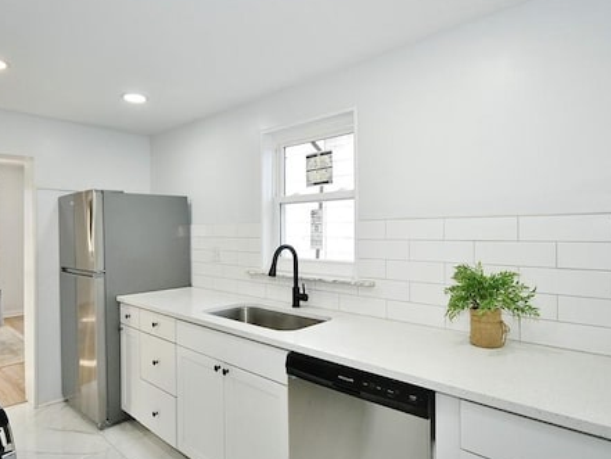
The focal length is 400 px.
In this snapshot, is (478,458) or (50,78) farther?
(50,78)

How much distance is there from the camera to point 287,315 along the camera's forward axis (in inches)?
92.5

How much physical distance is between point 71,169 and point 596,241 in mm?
3472

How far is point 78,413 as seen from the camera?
3.00 metres

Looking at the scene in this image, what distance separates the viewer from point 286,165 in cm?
273

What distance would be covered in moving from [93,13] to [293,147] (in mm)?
1337

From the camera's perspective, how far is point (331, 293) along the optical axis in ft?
7.48

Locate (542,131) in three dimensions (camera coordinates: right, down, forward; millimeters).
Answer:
(917, -381, 1571)

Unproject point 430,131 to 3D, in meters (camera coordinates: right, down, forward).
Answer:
(0.58, -0.46, 1.88)

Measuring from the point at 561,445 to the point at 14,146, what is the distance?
359 cm

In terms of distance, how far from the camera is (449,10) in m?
1.66

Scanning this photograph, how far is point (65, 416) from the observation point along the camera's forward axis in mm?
2954

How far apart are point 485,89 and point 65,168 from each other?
307cm

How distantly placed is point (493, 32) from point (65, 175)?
3131 millimetres

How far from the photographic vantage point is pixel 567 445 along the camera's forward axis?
1.01 meters

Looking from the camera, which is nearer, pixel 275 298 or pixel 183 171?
pixel 275 298

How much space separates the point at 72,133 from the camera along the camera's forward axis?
3.25 meters

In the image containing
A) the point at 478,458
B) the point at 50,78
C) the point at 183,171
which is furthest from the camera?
the point at 183,171

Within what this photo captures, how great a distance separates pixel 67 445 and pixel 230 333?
5.20 ft

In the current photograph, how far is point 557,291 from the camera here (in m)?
1.52

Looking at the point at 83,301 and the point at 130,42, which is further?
the point at 83,301

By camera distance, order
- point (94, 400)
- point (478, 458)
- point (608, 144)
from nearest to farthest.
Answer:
point (478, 458), point (608, 144), point (94, 400)

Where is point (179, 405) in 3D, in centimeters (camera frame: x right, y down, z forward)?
(-72, 100, 230)
